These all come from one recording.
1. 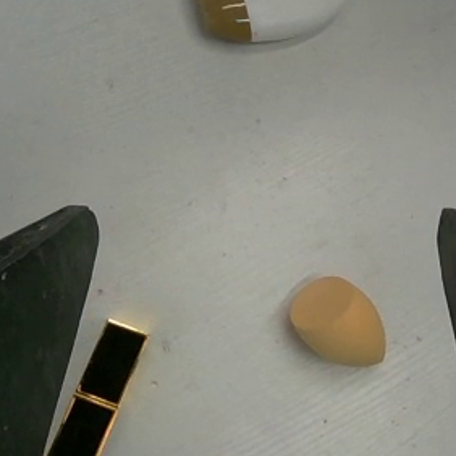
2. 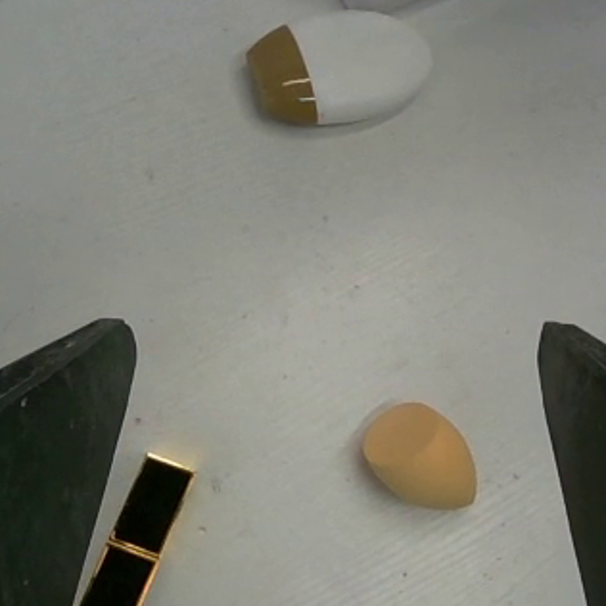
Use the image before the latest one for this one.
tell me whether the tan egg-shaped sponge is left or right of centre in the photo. right
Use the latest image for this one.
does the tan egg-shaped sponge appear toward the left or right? right
